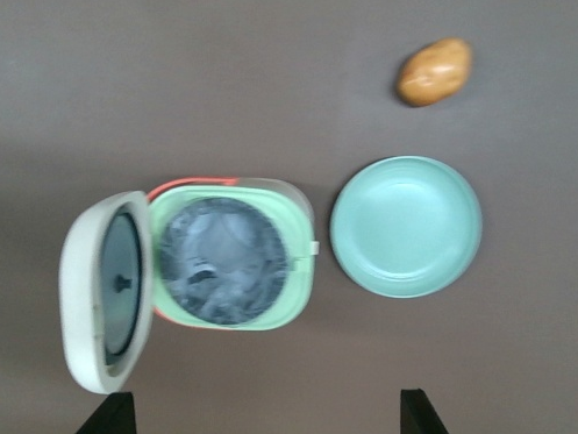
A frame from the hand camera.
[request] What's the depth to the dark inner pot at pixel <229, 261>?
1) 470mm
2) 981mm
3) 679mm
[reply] 1
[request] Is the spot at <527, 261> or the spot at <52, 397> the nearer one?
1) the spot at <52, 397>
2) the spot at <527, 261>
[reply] 2
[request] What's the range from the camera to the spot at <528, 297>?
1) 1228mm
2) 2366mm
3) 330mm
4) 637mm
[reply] 4
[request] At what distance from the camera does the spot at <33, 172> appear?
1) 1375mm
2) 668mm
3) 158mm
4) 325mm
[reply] 2
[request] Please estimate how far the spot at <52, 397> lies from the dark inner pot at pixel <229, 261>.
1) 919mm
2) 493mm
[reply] 2
